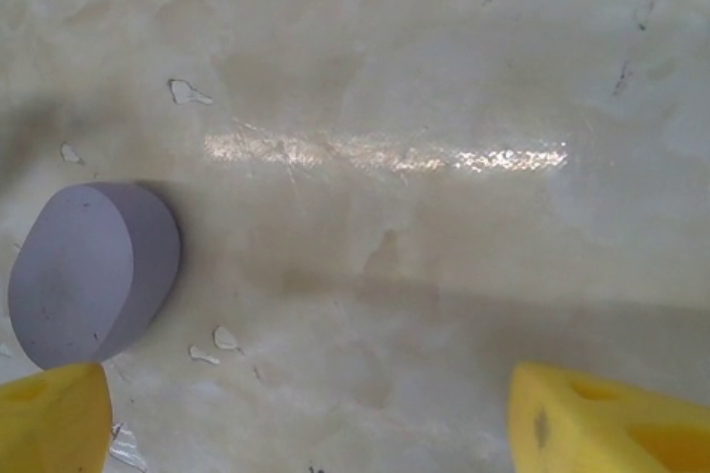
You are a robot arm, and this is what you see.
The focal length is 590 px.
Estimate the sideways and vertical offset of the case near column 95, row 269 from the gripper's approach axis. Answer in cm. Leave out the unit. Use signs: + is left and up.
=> [5.7, -2.1]
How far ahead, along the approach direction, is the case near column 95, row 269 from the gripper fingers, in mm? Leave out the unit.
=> 63
